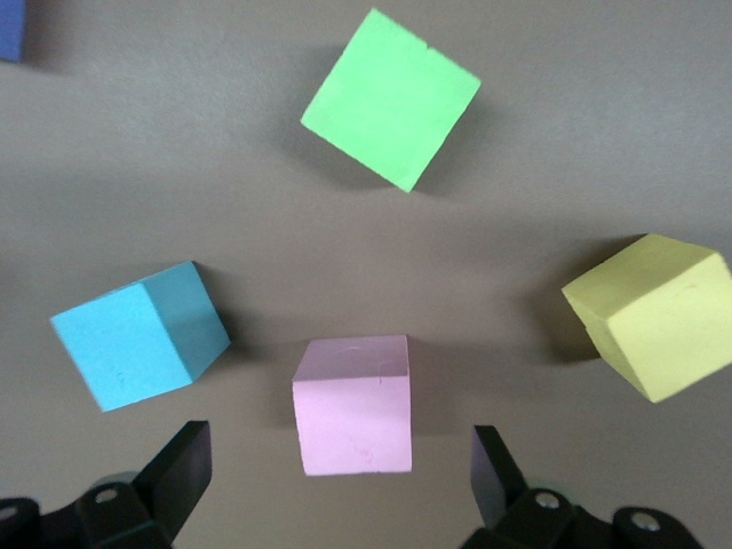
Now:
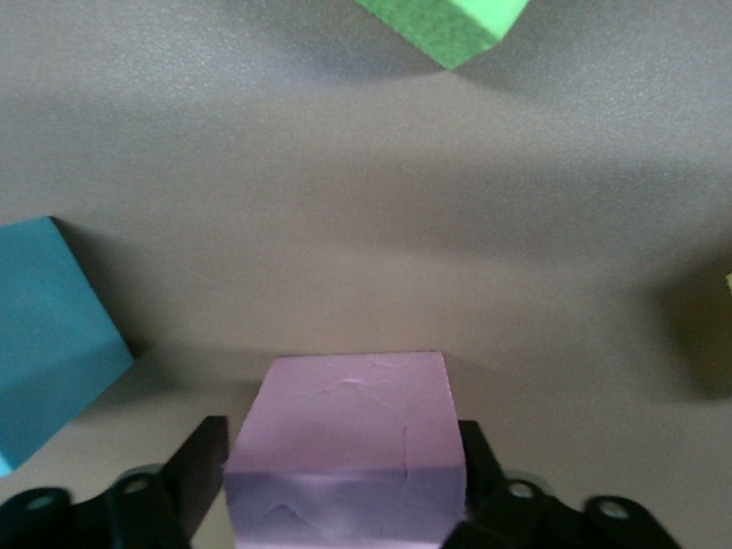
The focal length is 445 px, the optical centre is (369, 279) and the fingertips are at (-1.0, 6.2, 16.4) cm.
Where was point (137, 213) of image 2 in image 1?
[238, 258]
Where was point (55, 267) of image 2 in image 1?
[195, 287]
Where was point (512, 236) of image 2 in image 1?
[441, 268]
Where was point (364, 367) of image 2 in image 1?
[361, 342]
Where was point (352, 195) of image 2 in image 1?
[354, 248]
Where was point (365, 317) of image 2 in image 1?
[362, 316]
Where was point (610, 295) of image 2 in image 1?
[498, 299]
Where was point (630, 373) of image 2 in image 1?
[516, 346]
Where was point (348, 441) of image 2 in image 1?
[353, 370]
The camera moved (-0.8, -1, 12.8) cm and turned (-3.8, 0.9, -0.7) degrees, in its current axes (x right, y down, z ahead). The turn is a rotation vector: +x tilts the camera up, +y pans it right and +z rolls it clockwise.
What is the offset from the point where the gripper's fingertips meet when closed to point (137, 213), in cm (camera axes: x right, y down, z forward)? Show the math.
Same point in image 1: (238, 258)
Lens distortion: small
Corrected for the turn = (238, 258) rotated by (3.8, -0.9, 0.7) degrees = (230, 226)
Shift in x = 230 - 137 = 93 px
Pixels from centre = 230 - 369 = -139 px
Depth = (focal length × move right - pixels from centre × move ahead) / shift = (445 × (-0.8) - (-139) × 12.8) / 93 = (-356 - (-1779.2)) / 93 = 1423.2 / 93 = 15.3 cm
Right of the camera = (x - centre x) × depth / focal length = (137 - 369) × 15.3 / 445 = -8.0 cm
Down from the camera = (y - centre y) × depth / focal length = (213 - 279) × 15.3 / 445 = -2.3 cm
From the fingertips = (right, down, depth) - fingertips = (-8.0, -2.3, 15.3) - (-1.0, 6.2, 16.4) = (-7.0, -8.5, -1.1) cm
Would the fingertips close on that exact spot? no
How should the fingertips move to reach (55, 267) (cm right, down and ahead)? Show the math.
Same point in image 1: (195, 287)
Lens distortion: small
Corrected for the turn = (195, 287) rotated by (3.8, -0.9, 0.7) degrees = (187, 255)
Shift in x = 187 - 55 = 132 px
Pixels from centre = 187 - 369 = -182 px
Depth = (focal length × move right - pixels from centre × move ahead) / shift = (445 × (-0.8) - (-182) × 12.8) / 132 = (-356 - (-2329.6)) / 132 = 1973.6 / 132 = 15.0 cm
Right of the camera ≈ -10.8 cm
Down from the camera ≈ -0.4 cm
From the fingertips = (right, down, depth) - fingertips = (-10.8, -0.4, 15.0) - (-1.0, 6.2, 16.4) = (-9.8, -6.6, -1.4) cm
Would the fingertips close on that exact spot? no
